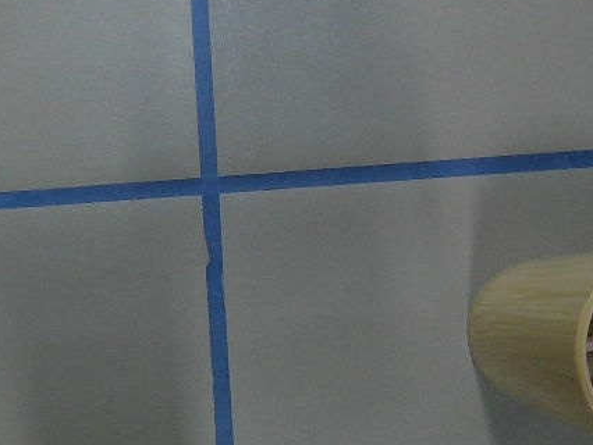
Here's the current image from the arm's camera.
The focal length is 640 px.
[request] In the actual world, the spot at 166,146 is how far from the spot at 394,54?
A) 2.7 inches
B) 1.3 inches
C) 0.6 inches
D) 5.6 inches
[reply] D) 5.6 inches
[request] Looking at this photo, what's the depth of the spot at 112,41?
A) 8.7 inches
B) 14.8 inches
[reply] B) 14.8 inches
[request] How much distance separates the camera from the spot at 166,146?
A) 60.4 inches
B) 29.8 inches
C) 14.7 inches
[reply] C) 14.7 inches
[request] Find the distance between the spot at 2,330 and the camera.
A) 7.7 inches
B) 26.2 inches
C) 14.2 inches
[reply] C) 14.2 inches
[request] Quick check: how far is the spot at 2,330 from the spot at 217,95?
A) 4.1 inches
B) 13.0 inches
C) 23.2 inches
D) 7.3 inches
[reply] D) 7.3 inches
